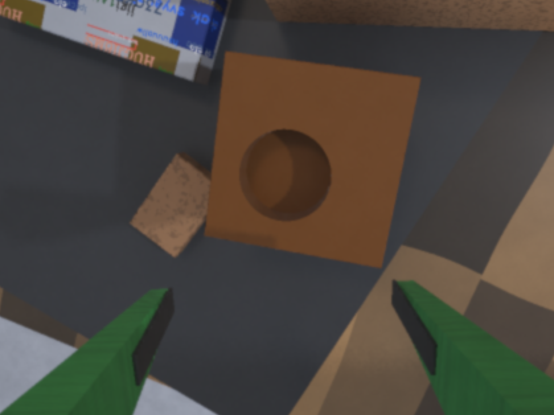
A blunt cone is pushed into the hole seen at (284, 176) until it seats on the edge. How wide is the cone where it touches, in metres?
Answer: Approx. 0.04 metres
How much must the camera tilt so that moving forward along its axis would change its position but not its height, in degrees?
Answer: Approx. 75 deg
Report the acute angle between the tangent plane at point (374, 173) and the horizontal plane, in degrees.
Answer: Approx. 0 deg
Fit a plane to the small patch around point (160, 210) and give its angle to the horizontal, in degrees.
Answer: Approx. 0 deg
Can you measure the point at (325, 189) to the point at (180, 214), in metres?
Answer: Approx. 0.10 metres
